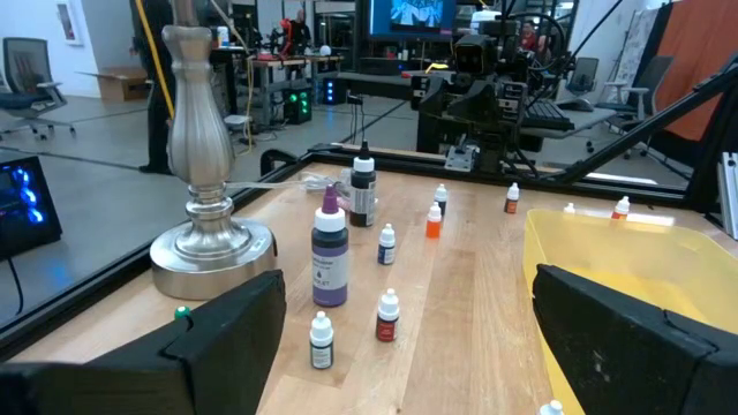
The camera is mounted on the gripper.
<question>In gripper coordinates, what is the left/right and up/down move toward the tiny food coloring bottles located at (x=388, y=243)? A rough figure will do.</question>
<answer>0.01 metres right, 0.13 metres down</answer>
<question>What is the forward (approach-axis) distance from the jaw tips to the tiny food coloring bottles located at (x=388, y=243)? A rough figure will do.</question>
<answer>0.30 metres</answer>
